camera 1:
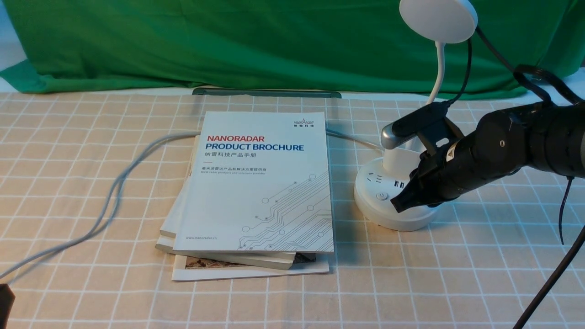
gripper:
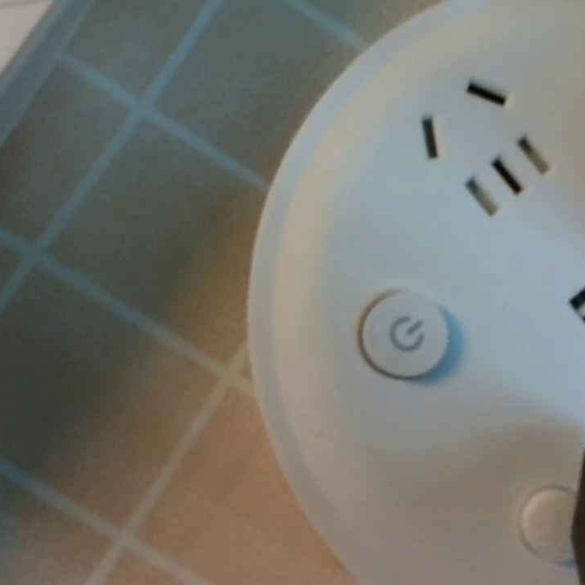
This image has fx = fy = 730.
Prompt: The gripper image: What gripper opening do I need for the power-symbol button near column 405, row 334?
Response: 0.6 inches.

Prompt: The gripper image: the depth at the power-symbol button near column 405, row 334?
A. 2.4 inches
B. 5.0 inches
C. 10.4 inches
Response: B

